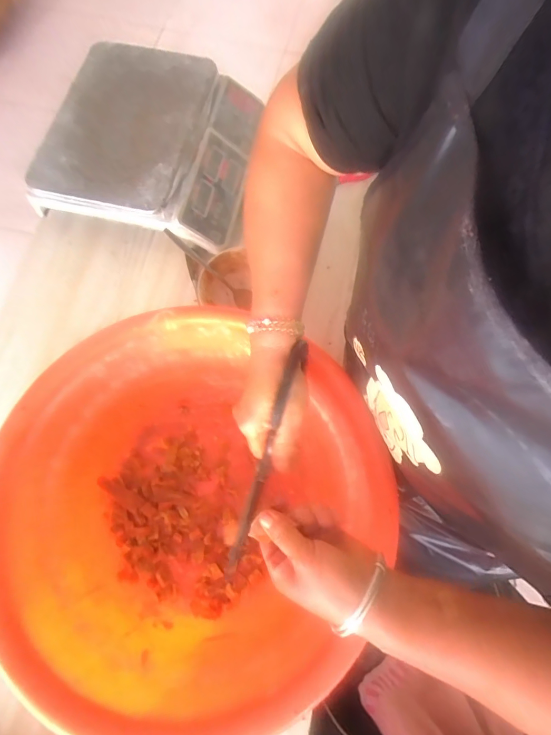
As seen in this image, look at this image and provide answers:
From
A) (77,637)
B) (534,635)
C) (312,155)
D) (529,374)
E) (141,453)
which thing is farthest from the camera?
(141,453)

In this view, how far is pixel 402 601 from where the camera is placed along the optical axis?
11.60 inches

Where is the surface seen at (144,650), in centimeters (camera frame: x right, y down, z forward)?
(-14.9, 31.9, 43.1)

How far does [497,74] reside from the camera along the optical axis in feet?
0.543

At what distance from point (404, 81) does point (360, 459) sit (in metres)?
0.345

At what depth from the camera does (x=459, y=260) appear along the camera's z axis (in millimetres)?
162

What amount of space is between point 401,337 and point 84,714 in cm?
42.7

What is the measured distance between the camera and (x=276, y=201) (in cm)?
35.1

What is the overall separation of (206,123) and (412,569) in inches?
31.08

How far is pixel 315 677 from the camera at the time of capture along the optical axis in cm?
35.0

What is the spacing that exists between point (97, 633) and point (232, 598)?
6.31 inches

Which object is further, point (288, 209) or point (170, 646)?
point (170, 646)

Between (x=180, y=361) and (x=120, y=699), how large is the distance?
14.29 inches

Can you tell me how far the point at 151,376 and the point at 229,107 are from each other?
1.689 feet

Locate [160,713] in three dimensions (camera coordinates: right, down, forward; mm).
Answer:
(-108, 327, 361)

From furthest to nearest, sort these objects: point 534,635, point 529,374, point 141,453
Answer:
point 141,453 → point 534,635 → point 529,374

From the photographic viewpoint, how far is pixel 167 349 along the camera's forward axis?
49.4cm

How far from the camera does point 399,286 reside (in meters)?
0.221

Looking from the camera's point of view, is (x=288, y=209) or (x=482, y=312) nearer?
(x=482, y=312)

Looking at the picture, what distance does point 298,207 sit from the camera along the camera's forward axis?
356 mm

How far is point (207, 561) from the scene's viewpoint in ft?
1.686

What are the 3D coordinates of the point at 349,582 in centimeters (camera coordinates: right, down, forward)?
(5.7, 16.6, 29.4)

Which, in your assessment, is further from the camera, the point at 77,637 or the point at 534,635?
the point at 77,637
